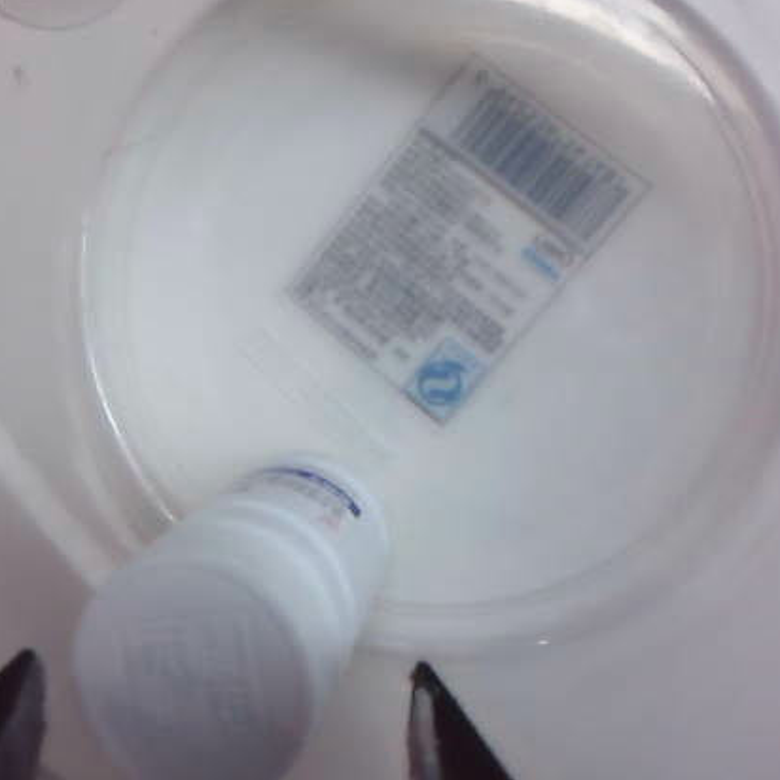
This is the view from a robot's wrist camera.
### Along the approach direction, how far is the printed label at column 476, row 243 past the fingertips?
The printed label at column 476, row 243 is 89 millimeters ahead.

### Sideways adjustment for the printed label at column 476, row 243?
From here, 40 millimeters right.

